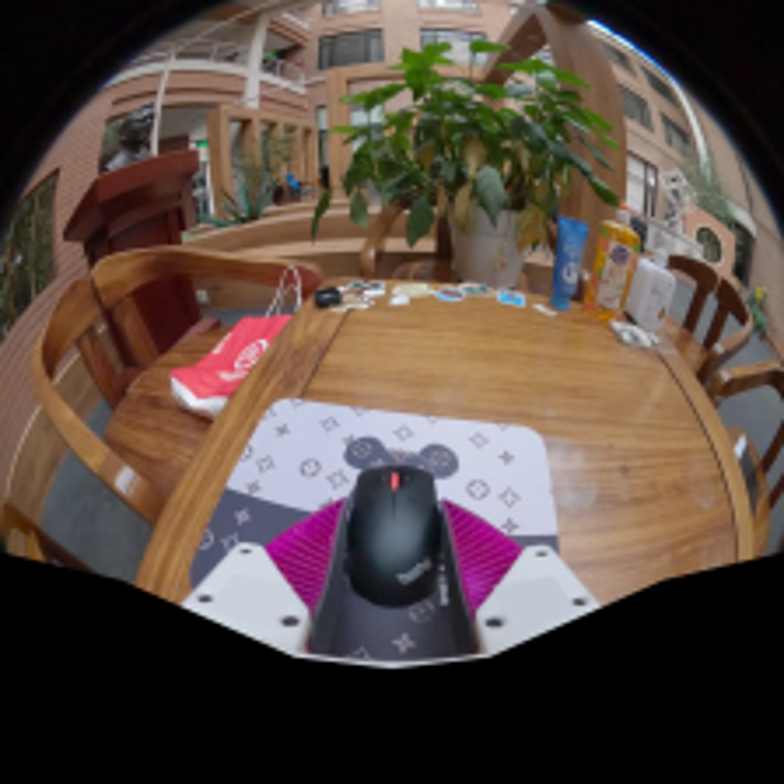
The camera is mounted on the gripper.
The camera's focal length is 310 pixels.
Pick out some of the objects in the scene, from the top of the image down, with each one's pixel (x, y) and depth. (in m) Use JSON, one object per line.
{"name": "wooden chair", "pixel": [386, 222], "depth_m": 0.899}
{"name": "blue tube", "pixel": [572, 236], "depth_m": 0.376}
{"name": "orange bottle", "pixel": [617, 250], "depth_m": 0.354}
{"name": "small black object", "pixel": [323, 299], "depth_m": 0.438}
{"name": "red shopping bag", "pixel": [204, 386], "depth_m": 0.486}
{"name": "patterned mouse pad", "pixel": [302, 460], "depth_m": 0.236}

